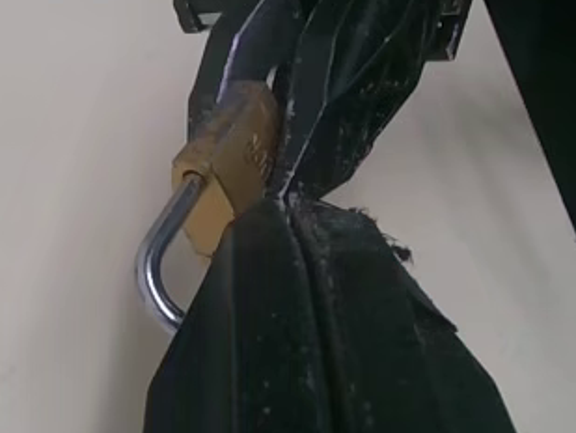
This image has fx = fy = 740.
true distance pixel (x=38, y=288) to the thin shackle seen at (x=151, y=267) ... 6.4 in
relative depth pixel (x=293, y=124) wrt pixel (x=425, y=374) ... 2.0 in
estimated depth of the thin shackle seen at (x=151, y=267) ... 3.9 in
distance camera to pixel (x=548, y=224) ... 12.1 in
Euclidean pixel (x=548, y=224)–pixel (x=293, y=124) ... 8.6 in
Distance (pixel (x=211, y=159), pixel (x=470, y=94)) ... 11.5 in
